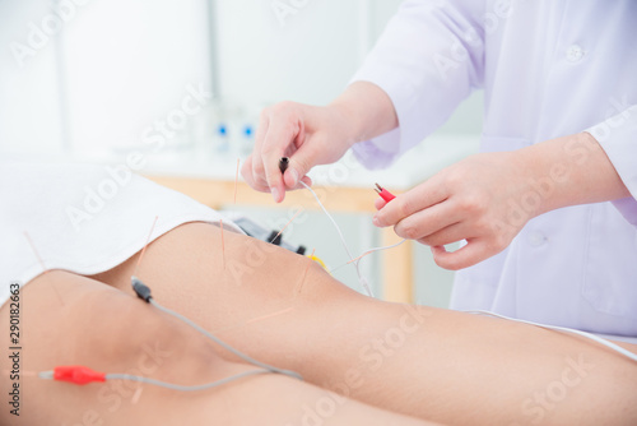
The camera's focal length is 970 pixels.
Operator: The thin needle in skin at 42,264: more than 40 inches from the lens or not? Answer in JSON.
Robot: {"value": false}
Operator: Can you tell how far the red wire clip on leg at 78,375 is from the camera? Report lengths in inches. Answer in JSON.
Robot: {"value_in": 22}
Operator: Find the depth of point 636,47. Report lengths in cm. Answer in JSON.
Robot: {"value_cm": 77}
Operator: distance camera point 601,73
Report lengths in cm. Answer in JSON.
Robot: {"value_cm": 79}
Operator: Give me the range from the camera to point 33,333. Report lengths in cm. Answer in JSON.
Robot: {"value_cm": 60}
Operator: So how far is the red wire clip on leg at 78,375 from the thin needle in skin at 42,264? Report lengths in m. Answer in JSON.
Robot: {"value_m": 0.12}
